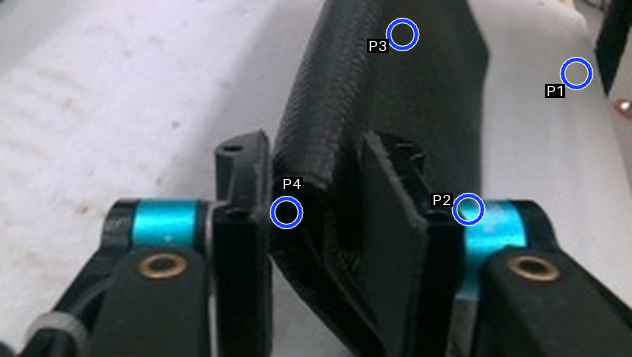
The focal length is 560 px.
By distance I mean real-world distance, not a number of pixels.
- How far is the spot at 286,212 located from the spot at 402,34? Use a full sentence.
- The 3D distance between the spot at 286,212 and the spot at 402,34 comes to 9.1 centimeters.
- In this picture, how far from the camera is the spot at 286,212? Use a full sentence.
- The distance from the camera to the spot at 286,212 is 10.1 centimeters.
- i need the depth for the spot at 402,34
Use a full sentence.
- The spot at 402,34 is at a depth of 17.1 centimeters.
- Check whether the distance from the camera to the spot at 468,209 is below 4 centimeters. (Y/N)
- N
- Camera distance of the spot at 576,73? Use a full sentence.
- The depth of the spot at 576,73 is 35.0 centimeters.
